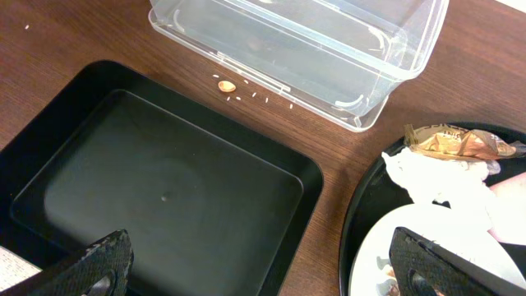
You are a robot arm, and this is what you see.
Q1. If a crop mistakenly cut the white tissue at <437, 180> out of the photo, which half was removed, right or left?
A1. right

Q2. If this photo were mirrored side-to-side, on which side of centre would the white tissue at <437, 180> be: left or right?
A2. left

